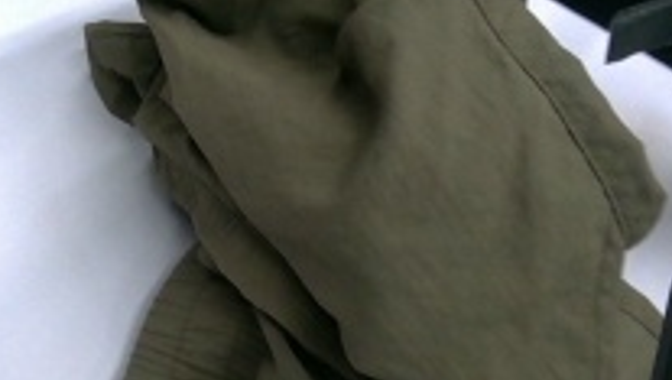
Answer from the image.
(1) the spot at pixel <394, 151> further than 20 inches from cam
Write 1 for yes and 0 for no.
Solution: 0
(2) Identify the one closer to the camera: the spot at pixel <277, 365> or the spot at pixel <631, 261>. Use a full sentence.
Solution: Weighing the spot at pixel <277, 365> against the spot at pixel <631, 261> for camera distance, the nearer is the spot at pixel <277, 365>.
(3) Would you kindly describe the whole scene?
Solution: A rumpled olive-green fabric item, possibly a garment, fills most of the view, with folds, seams and a gathered section at the lower left. It rests on a plain white surface. Black parts, probably belonging to the gripper, are partly visible along the right side.
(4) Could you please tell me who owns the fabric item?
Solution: I can't tell from the photo.
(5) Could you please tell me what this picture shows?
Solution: A crumpled piece of olive-green fabric with visible seams lies on a white surface, with dark parts showing at the right edge.
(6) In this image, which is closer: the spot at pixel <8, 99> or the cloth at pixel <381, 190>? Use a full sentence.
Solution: Weighing the spot at pixel <8, 99> against the cloth at pixel <381, 190> for camera distance, the nearer is the cloth at pixel <381, 190>.
